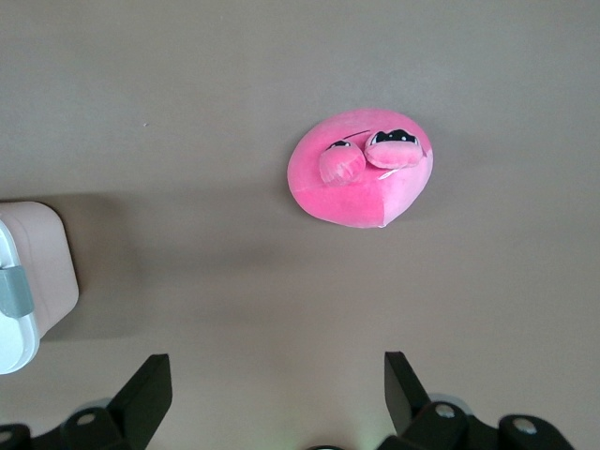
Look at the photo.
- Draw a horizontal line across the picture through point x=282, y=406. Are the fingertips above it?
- yes
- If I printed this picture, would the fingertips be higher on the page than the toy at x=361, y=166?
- no
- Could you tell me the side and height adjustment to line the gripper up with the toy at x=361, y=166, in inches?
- right 2.8 in, then up 3.8 in
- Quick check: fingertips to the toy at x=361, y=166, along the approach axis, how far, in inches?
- 8.2 in
